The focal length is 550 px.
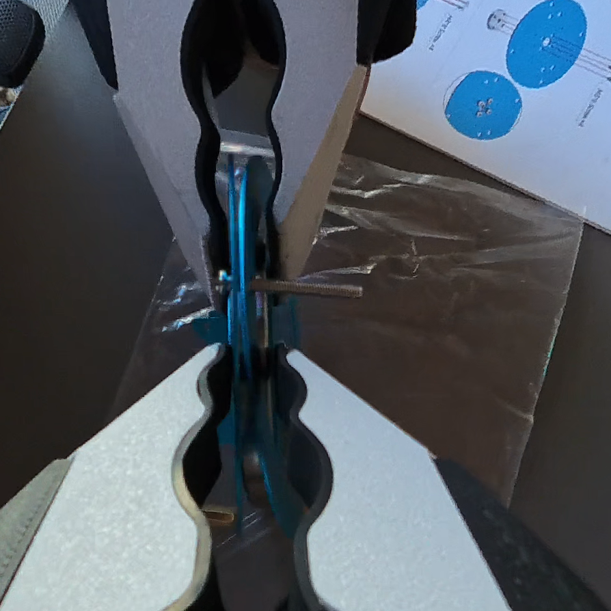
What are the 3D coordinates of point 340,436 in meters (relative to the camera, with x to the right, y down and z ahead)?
(0.006, 0.025, 0.099)

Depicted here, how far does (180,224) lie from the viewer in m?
0.161

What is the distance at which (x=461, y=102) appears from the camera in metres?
0.291

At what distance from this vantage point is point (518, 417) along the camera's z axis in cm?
24.0

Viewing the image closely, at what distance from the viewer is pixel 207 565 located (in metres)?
0.069

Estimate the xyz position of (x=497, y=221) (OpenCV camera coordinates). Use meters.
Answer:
(0.085, -0.033, 0.270)

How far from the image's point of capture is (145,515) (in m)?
0.077

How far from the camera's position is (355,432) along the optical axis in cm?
10.0

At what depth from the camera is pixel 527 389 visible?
24.4cm

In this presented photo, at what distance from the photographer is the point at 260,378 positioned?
137 mm

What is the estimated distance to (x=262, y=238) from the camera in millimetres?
160
